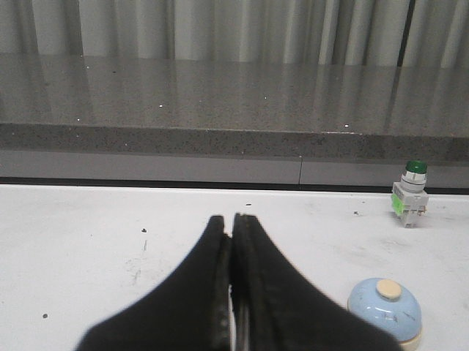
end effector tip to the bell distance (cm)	22.7
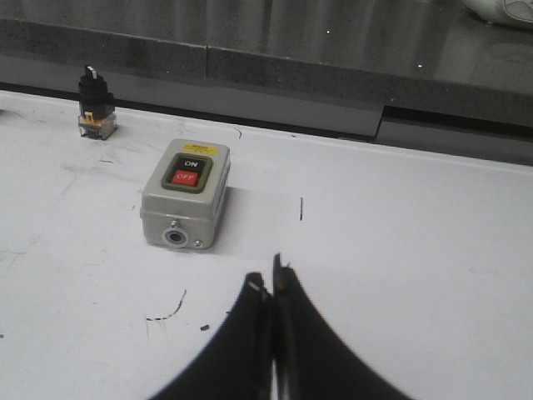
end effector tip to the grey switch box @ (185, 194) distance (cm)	20.3
